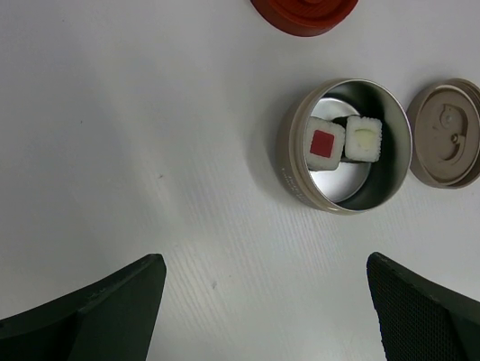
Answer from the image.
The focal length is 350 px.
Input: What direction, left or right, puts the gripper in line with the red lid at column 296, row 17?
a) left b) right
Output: b
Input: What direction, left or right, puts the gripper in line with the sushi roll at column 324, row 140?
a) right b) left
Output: a
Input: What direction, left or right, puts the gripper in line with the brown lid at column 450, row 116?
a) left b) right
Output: b
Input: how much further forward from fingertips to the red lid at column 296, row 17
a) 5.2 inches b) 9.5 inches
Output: b
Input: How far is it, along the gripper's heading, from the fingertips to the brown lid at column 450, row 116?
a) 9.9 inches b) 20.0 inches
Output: a
